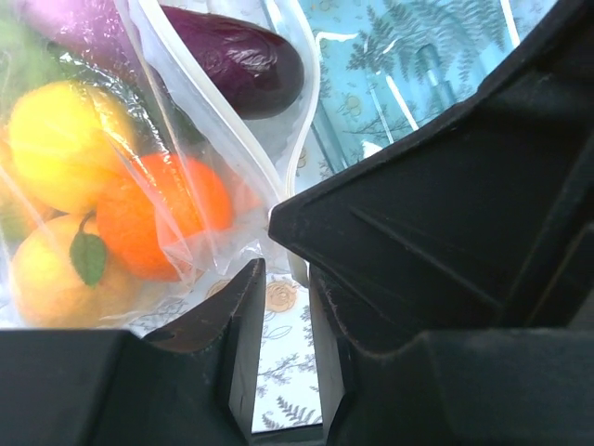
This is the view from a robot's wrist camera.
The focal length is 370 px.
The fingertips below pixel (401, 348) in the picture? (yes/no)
No
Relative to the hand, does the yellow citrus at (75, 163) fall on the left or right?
Left
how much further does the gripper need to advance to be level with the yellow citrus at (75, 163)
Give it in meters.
0.064 meters
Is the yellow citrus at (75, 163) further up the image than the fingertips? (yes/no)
Yes
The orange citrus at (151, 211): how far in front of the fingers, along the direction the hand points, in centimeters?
4.8 centimeters
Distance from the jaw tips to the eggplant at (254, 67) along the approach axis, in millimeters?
79 millimeters
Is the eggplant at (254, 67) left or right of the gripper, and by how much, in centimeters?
1.5 centimeters to the left
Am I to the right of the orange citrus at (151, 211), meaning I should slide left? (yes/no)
Yes
